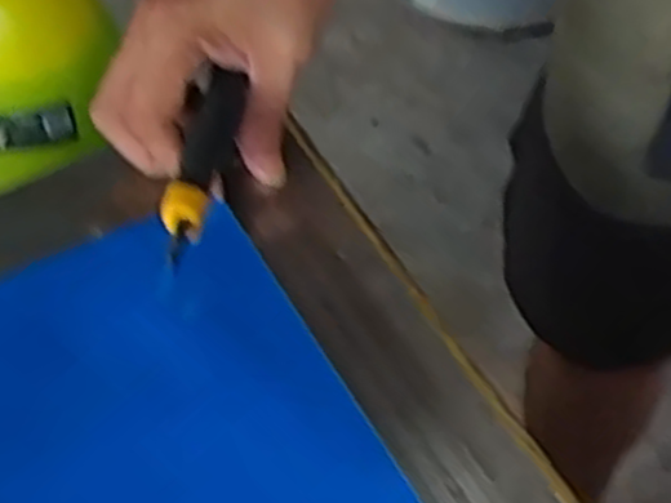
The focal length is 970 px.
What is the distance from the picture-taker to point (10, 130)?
576 mm

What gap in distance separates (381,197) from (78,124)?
87.3cm

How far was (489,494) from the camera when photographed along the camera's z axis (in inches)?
14.33

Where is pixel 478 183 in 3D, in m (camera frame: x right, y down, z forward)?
(0.206, -0.097, 1.430)

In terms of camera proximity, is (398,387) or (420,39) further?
(420,39)

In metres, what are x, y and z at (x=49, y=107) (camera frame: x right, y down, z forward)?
(-0.170, -0.086, 0.574)

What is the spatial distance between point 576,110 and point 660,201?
70 mm

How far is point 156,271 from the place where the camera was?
0.43 meters

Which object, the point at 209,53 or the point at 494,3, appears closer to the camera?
the point at 209,53

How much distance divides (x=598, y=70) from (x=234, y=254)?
0.792 ft

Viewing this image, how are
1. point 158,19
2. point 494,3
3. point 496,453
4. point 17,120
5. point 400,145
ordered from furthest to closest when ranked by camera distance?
point 494,3
point 400,145
point 17,120
point 158,19
point 496,453

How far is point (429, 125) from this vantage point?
4.783ft

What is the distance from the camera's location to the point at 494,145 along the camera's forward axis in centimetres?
144.9

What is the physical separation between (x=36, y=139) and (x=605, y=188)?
33.6 centimetres

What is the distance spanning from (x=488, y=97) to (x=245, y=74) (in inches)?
41.93

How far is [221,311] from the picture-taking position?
433mm

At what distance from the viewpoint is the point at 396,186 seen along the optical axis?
1.43 metres

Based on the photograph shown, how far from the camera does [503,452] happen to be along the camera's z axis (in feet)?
1.24

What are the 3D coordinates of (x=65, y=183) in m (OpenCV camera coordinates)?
(-0.130, -0.033, 0.463)

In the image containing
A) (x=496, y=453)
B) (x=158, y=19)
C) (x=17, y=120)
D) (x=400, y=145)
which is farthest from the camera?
(x=400, y=145)

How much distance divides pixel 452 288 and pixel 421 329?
83.8 centimetres

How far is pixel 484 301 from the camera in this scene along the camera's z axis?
48.53 inches

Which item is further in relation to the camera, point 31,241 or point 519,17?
point 519,17
